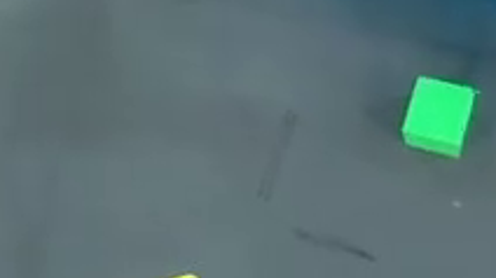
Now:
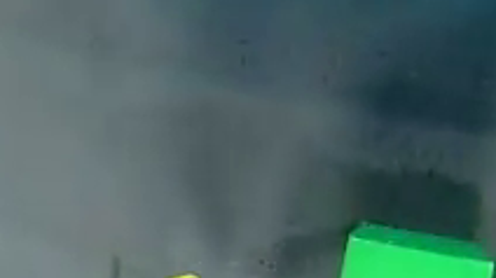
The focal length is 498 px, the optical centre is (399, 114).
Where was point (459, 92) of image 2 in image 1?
[469, 43]
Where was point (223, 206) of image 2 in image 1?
[357, 88]
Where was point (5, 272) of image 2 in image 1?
[208, 128]
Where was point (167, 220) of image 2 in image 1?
[326, 94]
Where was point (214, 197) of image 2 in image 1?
[353, 83]
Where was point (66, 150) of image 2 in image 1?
[269, 62]
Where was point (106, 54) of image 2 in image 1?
[298, 19]
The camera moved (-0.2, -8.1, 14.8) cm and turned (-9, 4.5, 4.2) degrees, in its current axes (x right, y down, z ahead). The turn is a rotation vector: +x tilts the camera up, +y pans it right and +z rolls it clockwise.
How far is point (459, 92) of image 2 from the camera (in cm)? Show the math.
In image 1: (469, 43)
Lens distortion: small
Corrected for the turn = (469, 43) rotated by (9, -4.5, -4.2) degrees = (423, -42)
Disparity in y = -42 - 92 = -134 px
Pixels from centre = -42 - 114 = -156 px
Depth = (focal length * move down - pixels from centre * move ahead) / disparity = (498 * (-8.1) - (-156) * 14.8) / (-134) = (-4033.8 - (-2308.8)) / (-134) = -1725 / (-134) = 12.9 cm
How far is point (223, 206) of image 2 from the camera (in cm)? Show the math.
In image 1: (357, 88)
Lens distortion: too large to triangulate
Estimated depth: about 12.5 cm
